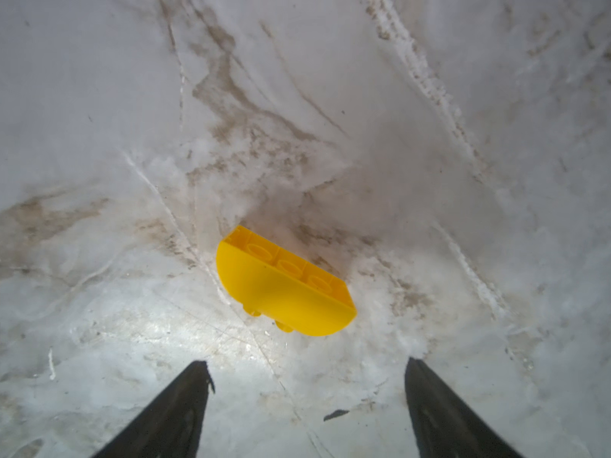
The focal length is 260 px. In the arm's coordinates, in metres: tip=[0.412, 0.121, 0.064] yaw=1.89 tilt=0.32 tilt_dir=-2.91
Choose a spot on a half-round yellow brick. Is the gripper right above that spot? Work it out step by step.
Half-round yellow brick: at (284, 285)
Where the gripper would land: (307, 312)
Offset right in the image ≈ -0.009 m
Offset up in the image ≈ 0.026 m
Image right, in the arm's axes = (cos(yaw), sin(yaw)) = (cos(1.89), sin(1.89)) = (-0.314, 0.949)
Image up, in the arm's axes = (-sin(yaw), cos(yaw)) = (-0.949, -0.314)
Move = offset right × image right + offset up × image up = -0.009 × (-0.314, 0.949) + 0.026 × (-0.949, -0.314) = (-0.022, -0.017) m
New position = tip + move = (0.412, 0.121) + (-0.022, -0.017) = (0.390, 0.104) m
Length of the move = √((-0.022)² + (-0.017)²) = 0.028 m
Lined up (within 0.02 m)? 0.028 ≥ 0.02, so no
